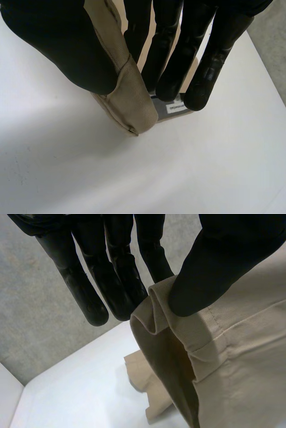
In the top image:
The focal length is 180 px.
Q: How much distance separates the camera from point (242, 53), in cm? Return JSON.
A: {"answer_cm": 60.7}
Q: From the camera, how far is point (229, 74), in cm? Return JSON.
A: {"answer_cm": 54.4}
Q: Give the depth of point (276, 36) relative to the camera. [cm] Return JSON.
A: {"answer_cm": 60.8}
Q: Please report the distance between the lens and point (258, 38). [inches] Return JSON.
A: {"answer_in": 25.7}
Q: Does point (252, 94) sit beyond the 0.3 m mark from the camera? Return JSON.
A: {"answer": true}
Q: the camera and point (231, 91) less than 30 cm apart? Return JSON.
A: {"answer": false}
